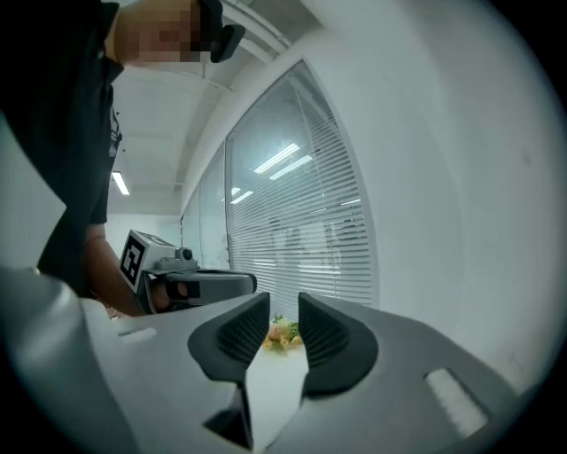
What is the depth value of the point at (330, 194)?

Around 21.5 in.

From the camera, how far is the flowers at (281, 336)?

Around 17.7 in.

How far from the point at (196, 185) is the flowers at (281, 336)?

Around 109.3 in.

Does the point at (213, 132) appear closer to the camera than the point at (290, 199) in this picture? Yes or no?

No.

